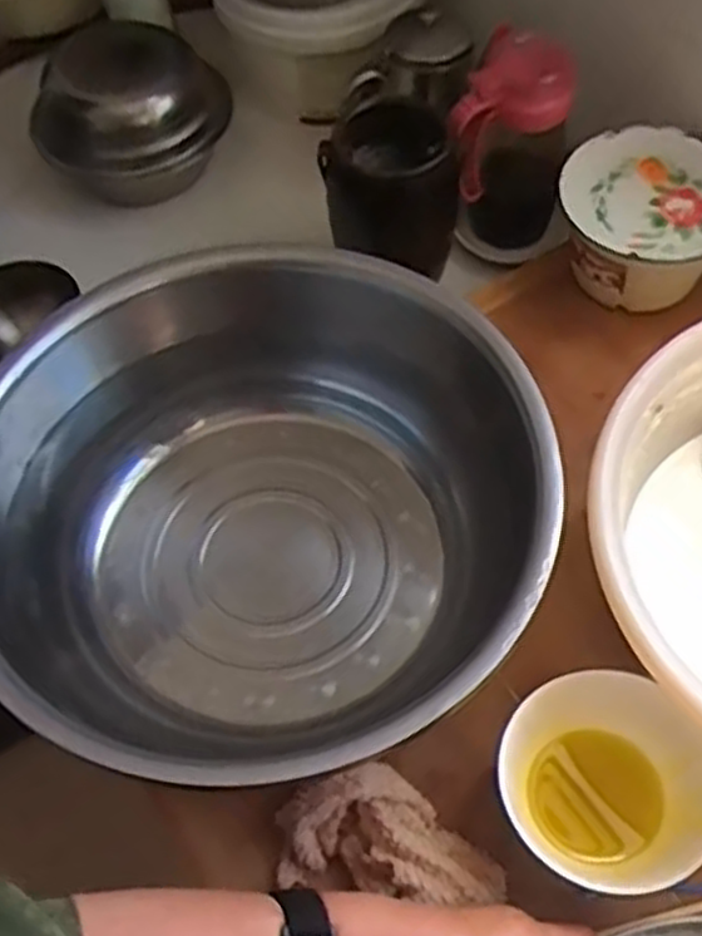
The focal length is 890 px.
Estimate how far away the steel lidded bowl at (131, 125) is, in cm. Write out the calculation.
Endpoints: (30, 114), (231, 113)
Actual size ≈ 19.4 cm
Size in the image = √((231 − 30)² + (114 − 113)²) = 201 px
Distance = focal length × actual size ÷ size in the image = 890 × 19.4 ÷ 201 = 85.9 cm
